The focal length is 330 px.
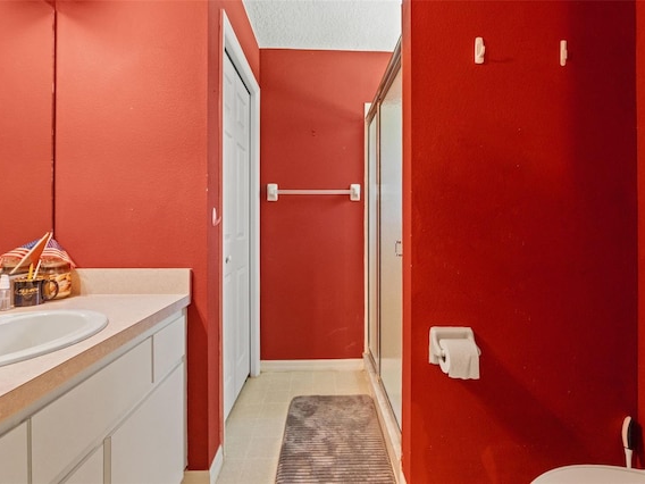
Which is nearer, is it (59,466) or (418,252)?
(59,466)

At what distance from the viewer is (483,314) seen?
3.82 feet

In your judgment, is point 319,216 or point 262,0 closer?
point 262,0

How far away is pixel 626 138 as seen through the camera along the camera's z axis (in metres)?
1.15

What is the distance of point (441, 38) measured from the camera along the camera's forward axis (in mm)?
1143

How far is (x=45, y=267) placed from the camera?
125cm

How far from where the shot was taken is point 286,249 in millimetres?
2509

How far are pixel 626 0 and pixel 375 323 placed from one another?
74.3 inches

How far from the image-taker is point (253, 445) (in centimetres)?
169

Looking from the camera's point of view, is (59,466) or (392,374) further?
(392,374)

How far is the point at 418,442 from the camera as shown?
1.17 metres

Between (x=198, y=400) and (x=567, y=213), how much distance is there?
159 centimetres

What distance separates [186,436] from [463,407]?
1092 millimetres

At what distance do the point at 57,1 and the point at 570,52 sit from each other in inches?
77.2

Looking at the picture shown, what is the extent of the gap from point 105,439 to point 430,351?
986mm

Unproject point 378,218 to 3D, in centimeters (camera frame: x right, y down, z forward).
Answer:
(35, -14, 203)

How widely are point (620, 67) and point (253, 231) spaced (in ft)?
6.76

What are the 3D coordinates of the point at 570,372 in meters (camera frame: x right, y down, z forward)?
(0.89, 0.47, 1.17)

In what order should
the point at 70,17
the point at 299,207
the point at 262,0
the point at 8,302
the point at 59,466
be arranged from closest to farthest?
the point at 59,466, the point at 8,302, the point at 70,17, the point at 262,0, the point at 299,207

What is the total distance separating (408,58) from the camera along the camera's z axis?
3.86 feet

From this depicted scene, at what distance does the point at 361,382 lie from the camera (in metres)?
2.35

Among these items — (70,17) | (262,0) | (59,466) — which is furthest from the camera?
(262,0)

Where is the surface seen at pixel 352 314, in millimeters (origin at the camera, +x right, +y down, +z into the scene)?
(232, 548, 2530)
